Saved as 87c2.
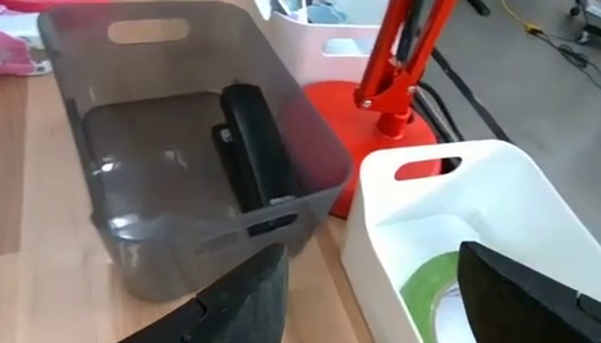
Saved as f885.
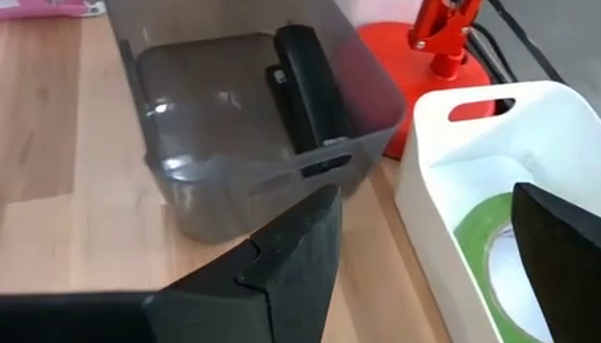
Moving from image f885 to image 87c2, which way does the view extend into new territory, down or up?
Up
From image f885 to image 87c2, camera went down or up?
Up
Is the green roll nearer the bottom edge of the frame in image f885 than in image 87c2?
No
